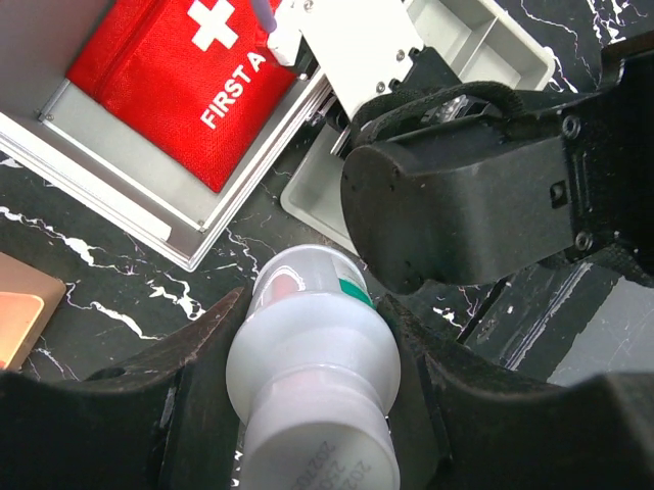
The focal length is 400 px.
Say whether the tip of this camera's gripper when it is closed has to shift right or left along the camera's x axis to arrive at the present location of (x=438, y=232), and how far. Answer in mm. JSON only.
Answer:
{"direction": "right", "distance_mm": 36}

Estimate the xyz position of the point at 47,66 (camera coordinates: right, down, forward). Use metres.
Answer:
(-0.184, -0.122, 0.267)

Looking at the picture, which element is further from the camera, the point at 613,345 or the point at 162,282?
the point at 613,345

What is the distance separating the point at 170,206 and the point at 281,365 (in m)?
0.270

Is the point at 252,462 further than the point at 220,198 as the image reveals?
No

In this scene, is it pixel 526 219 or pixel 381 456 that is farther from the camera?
pixel 526 219

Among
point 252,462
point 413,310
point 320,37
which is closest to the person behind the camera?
point 252,462

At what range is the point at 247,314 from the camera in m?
0.123

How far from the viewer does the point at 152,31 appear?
0.915 ft

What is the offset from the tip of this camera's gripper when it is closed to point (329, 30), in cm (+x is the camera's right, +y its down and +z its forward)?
(0.7, -12.4, 4.4)

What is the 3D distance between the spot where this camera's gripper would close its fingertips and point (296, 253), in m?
0.018

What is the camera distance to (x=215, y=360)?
92 mm

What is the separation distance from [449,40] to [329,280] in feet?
1.067

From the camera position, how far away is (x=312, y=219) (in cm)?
34.9

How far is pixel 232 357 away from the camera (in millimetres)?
99

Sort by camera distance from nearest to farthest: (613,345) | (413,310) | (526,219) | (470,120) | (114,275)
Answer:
(526,219) → (470,120) → (114,275) → (413,310) → (613,345)

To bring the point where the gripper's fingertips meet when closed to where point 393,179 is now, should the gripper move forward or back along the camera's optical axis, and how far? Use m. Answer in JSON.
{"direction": "back", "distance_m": 0.025}

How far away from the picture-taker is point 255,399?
87 mm

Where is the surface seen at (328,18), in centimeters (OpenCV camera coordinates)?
(0.4, -11.0, 19.1)

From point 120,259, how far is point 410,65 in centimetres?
26.8

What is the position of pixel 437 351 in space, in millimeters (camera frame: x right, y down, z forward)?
(26, 23, 88)

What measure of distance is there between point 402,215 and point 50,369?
0.349 meters

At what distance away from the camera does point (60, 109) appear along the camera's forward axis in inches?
11.85

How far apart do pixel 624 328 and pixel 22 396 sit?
1.890 feet

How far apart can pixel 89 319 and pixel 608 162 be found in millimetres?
366

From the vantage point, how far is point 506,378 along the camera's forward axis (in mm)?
72

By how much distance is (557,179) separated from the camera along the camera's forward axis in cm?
12.3
